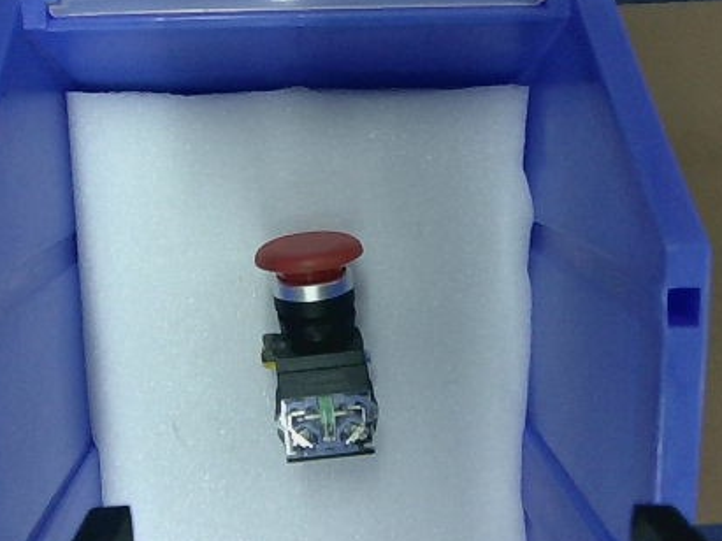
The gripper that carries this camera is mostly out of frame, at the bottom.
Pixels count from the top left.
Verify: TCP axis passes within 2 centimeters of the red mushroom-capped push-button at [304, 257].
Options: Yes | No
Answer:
No
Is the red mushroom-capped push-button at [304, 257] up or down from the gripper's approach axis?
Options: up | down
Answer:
up
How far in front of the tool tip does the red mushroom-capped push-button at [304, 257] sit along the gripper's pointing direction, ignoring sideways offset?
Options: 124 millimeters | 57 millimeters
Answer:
124 millimeters
